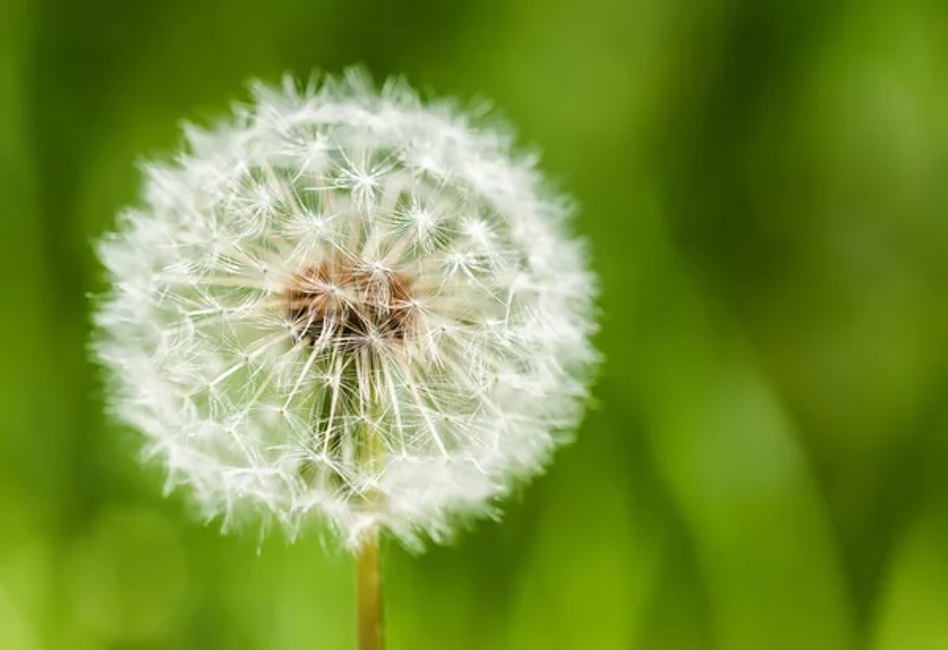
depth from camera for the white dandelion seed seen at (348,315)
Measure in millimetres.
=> Approximately 153 millimetres.
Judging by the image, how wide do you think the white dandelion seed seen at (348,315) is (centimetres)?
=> It's about 4.5 centimetres across.
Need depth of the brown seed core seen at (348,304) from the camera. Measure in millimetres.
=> About 152 millimetres.
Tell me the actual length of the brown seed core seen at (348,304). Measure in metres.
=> Around 0.011 metres long.
